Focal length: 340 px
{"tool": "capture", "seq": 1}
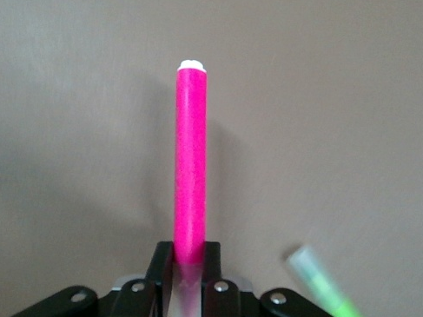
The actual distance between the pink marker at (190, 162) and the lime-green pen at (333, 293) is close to 11.8 cm.
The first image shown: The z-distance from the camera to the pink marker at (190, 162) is 15.4 cm.
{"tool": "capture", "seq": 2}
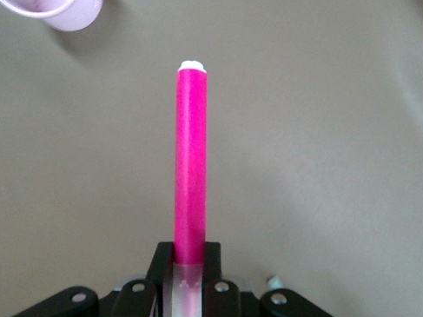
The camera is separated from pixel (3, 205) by 43.3 cm.
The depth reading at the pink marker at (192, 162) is 15.4 cm.
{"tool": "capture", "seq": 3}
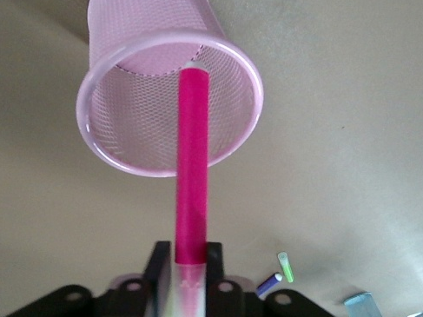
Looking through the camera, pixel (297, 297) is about 11.2 cm away.
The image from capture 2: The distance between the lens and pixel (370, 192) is 47.8 cm.
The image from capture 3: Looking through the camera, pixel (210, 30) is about 14.2 cm away.
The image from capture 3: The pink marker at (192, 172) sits 15.4 cm from the camera.
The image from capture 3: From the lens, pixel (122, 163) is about 18.0 cm away.
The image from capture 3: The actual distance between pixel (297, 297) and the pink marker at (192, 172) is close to 6.8 cm.
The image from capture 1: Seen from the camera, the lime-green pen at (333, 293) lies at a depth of 19.6 cm.
